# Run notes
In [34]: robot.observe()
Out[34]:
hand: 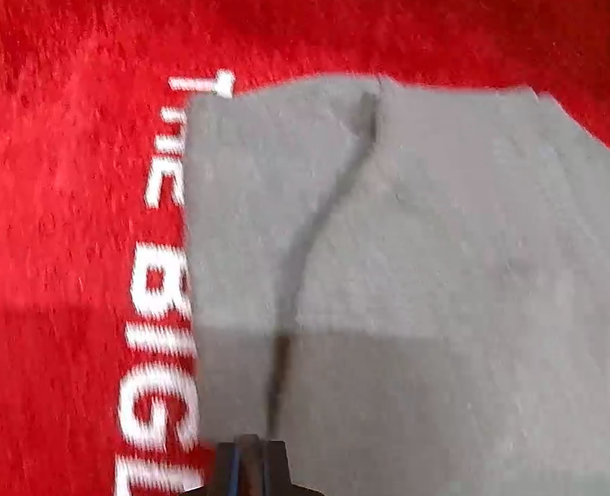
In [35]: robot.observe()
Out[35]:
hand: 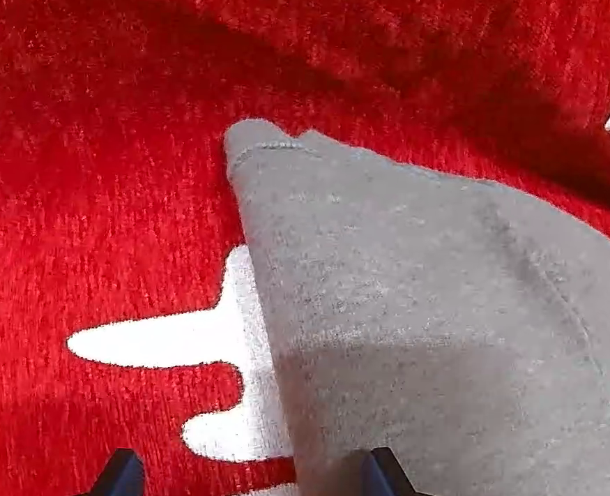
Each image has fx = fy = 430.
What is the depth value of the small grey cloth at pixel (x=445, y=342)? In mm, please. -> Approx. 159 millimetres
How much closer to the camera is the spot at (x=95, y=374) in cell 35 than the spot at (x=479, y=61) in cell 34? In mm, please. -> 77 millimetres
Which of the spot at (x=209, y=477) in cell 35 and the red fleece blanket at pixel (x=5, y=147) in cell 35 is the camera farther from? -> The red fleece blanket at pixel (x=5, y=147) in cell 35
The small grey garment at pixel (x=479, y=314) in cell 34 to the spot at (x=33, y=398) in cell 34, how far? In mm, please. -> Approx. 204 millimetres
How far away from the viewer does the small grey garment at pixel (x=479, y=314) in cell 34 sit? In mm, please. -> Approx. 178 millimetres
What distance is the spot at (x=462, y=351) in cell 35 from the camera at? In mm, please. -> Approx. 158 millimetres
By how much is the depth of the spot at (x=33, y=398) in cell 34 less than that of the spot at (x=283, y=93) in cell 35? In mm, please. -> 83 millimetres
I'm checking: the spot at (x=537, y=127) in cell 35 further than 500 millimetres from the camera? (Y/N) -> N
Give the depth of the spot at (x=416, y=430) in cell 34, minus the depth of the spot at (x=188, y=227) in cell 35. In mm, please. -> -88 millimetres
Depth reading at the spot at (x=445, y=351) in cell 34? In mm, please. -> Approx. 168 millimetres
